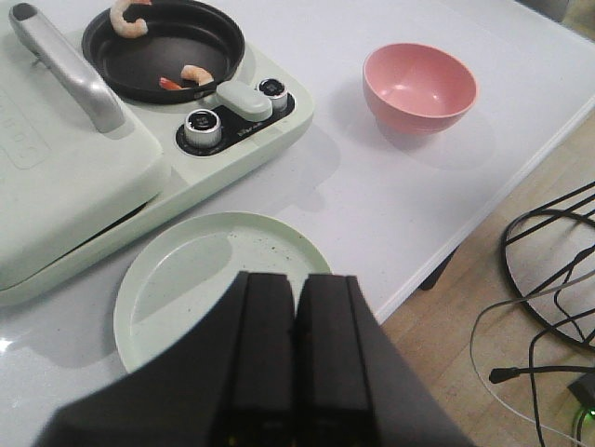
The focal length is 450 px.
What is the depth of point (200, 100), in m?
0.466
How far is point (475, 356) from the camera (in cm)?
120.9
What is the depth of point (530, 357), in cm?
122.8
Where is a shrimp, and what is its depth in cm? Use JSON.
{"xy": [195, 74], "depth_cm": 48.6}
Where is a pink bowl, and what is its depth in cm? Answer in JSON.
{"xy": [420, 90], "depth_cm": 58.8}
